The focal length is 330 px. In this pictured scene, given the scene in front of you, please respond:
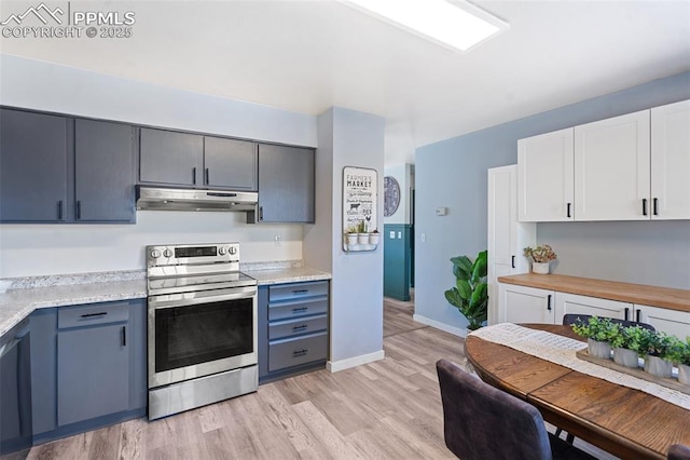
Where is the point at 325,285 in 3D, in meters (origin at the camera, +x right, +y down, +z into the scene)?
(-0.19, 0.53, 3.15)

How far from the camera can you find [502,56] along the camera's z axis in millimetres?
2205

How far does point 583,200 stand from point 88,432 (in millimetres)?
4125

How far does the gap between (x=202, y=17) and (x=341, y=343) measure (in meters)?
2.78

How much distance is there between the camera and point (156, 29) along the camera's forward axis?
1.93 metres

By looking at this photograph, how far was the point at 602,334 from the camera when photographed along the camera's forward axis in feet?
4.59

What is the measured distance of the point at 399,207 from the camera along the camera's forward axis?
6.18 meters

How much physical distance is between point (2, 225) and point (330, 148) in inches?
102

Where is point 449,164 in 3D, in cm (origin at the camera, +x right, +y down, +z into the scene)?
(138, -86, 433)

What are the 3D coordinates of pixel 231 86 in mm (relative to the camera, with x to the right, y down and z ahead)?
(-944, -1186, 2713)

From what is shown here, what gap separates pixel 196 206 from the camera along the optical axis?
291 cm

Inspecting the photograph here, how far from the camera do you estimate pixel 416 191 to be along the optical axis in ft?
15.8

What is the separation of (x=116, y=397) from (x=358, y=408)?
1709 mm

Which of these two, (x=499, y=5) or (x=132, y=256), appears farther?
(x=132, y=256)

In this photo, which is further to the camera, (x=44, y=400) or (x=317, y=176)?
(x=317, y=176)

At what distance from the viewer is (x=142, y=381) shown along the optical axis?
235 cm

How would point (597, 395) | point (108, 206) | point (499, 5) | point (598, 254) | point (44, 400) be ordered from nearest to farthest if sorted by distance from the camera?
1. point (597, 395)
2. point (499, 5)
3. point (44, 400)
4. point (108, 206)
5. point (598, 254)

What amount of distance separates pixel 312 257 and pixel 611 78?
2.99 metres

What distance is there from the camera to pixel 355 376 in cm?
305

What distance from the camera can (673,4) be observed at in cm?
170

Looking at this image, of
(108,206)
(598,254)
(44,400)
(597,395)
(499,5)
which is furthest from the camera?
(598,254)

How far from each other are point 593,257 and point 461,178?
5.49 feet

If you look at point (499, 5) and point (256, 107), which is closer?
point (499, 5)
